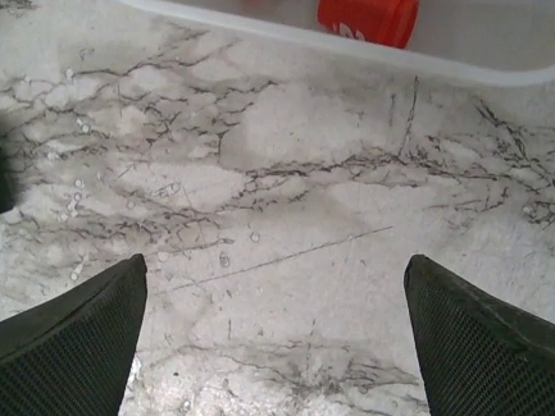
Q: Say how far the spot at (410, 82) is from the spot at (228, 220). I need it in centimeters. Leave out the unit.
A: 12.4
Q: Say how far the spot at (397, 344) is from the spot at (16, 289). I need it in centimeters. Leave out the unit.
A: 22.7
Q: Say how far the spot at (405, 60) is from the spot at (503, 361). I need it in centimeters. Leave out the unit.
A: 14.9
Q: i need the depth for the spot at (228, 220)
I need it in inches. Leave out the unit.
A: 11.2
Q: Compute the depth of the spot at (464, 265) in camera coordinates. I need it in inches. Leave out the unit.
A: 10.5
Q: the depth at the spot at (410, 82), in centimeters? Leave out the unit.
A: 26.8
